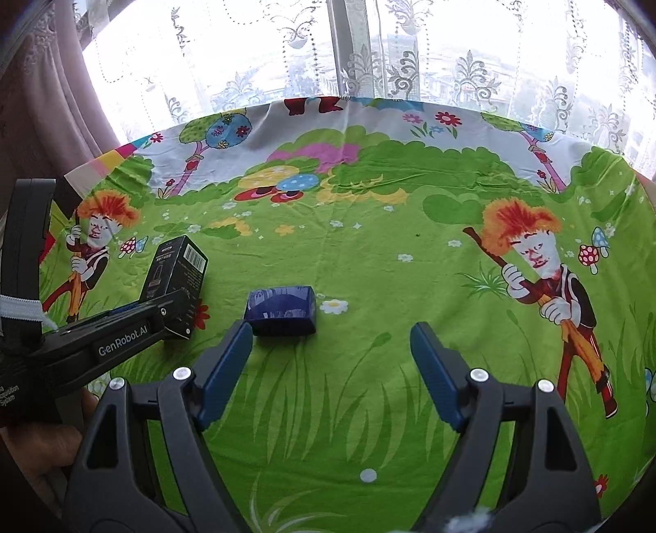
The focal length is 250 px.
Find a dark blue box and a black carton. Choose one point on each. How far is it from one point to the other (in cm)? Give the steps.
Dark blue box: at (279, 311), depth: about 16.1 cm
Black carton: at (178, 265), depth: about 18.0 cm
Offset in the image plane: about 9.5 cm
Depth offset = 18.0 - 16.1 = 1.9 cm
Straight-line distance = sqrt(offset in the image plane^2 + depth offset^2) = sqrt(9.5^2 + 1.9^2) = 9.7 cm
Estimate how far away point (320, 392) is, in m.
0.145
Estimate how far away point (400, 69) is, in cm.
33.4
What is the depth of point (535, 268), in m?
0.183
